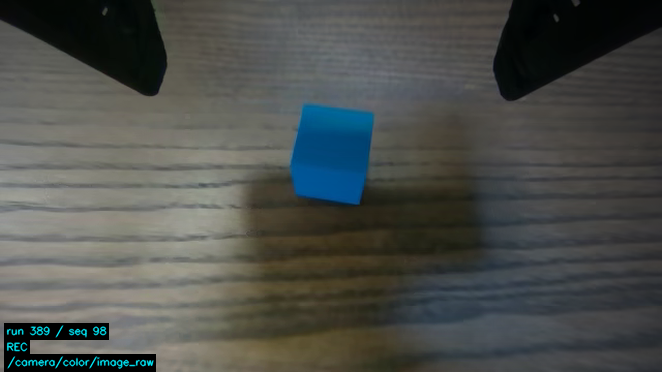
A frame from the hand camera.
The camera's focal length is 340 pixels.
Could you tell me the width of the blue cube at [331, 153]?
0.025 meters
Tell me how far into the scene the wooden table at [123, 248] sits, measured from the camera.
0.125 meters
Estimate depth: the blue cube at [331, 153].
0.111 meters
